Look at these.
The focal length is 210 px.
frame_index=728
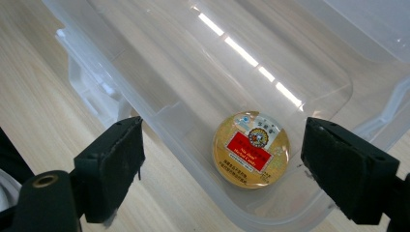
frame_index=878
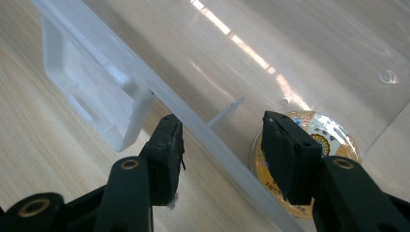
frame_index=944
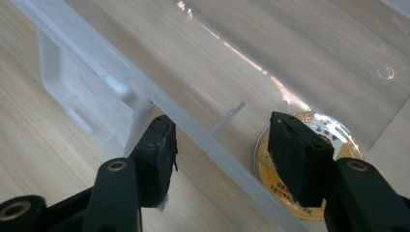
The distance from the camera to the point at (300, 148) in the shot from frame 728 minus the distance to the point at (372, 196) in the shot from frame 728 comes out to 15 cm.
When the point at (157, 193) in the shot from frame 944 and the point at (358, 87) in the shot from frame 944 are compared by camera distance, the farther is the point at (358, 87) in the shot from frame 944.
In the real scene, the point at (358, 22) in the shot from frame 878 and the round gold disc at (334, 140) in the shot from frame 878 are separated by 12 cm, point to point.
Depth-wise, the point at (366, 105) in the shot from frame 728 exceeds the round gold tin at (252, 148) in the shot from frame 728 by 3 cm.
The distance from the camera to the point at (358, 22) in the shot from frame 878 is 19 cm.
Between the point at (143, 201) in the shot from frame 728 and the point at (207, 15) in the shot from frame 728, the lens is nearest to the point at (143, 201) in the shot from frame 728.
